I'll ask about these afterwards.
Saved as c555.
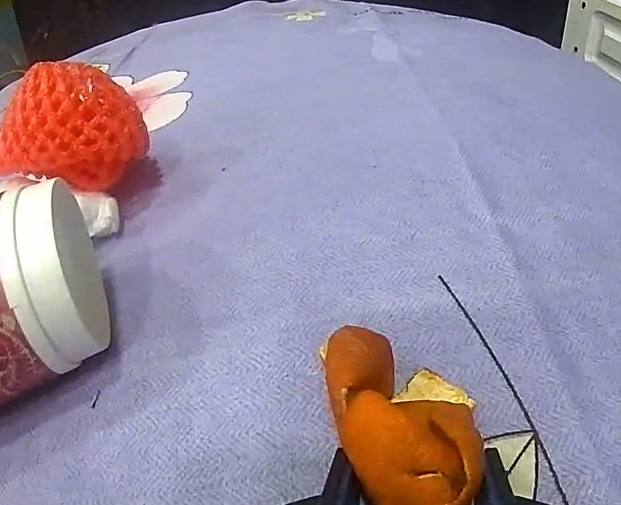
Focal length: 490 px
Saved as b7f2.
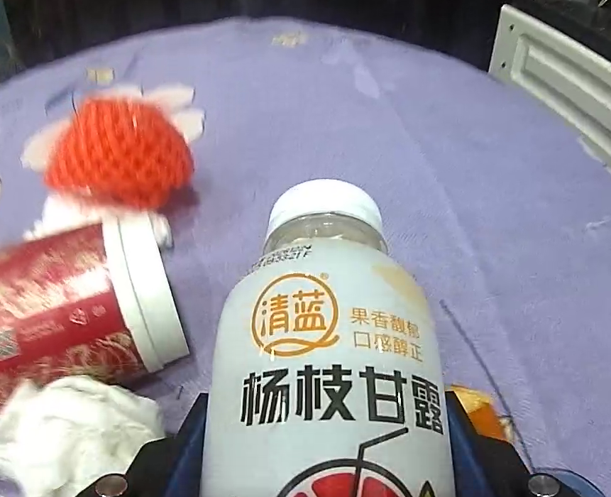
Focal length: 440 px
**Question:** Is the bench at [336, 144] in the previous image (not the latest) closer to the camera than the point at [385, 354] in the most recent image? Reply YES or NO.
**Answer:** NO.

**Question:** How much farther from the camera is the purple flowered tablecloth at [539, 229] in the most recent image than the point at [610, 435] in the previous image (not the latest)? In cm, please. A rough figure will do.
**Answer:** 12

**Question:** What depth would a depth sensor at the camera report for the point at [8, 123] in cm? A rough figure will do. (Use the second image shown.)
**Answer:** 36

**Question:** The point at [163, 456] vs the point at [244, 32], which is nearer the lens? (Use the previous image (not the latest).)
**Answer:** point at [163, 456]

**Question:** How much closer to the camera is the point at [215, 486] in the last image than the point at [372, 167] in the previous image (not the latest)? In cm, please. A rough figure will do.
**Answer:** 14

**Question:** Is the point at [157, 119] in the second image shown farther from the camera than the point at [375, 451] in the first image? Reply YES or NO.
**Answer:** YES.

